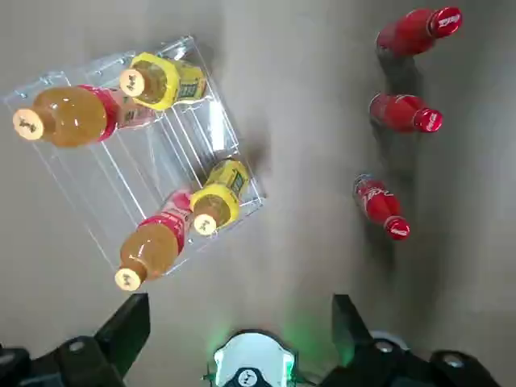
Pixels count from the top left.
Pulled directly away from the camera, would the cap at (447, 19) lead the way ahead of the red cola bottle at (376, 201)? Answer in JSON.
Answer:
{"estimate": "no"}
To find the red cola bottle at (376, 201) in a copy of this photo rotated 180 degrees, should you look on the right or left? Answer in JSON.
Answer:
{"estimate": "left"}
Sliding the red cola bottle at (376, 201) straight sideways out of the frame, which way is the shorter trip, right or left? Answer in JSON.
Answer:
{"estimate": "right"}
